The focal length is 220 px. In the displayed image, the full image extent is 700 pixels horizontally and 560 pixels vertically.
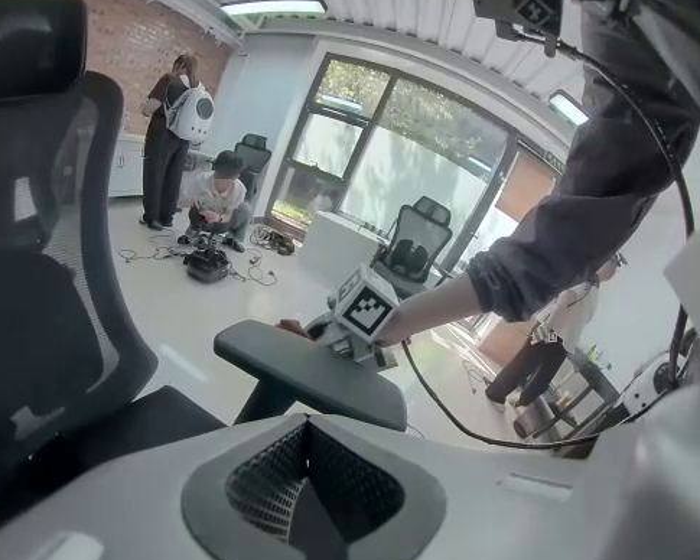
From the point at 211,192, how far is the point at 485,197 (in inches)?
119.97

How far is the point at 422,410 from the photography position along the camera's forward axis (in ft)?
4.03

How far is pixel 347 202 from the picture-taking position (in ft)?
9.51

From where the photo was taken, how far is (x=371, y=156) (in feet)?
8.92

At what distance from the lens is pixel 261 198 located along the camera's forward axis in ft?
9.10

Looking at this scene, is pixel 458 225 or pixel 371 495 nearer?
pixel 371 495

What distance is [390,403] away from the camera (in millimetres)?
222

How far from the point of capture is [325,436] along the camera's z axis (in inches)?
3.12

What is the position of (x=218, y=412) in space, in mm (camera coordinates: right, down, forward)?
(-490, 505, 639)

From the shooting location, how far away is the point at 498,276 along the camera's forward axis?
1.019 feet

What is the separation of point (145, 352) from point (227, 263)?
1290 mm

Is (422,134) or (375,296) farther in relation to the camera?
(422,134)

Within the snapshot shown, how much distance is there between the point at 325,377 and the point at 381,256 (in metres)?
1.85

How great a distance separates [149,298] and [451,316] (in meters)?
1.40

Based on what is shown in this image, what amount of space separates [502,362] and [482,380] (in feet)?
3.23

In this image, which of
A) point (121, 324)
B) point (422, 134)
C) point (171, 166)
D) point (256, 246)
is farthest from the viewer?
point (422, 134)

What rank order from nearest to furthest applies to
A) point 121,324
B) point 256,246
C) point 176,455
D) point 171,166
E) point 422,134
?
point 176,455, point 121,324, point 171,166, point 256,246, point 422,134

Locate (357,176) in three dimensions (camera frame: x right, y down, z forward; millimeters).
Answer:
(123, -1357, 2804)

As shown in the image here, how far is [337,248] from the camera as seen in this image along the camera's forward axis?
88.45 inches

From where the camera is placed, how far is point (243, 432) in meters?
0.07

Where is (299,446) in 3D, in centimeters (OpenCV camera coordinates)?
(-2.1, 7.8, 8.3)

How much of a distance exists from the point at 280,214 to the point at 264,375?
10.368 feet

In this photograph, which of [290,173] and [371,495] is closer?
[371,495]
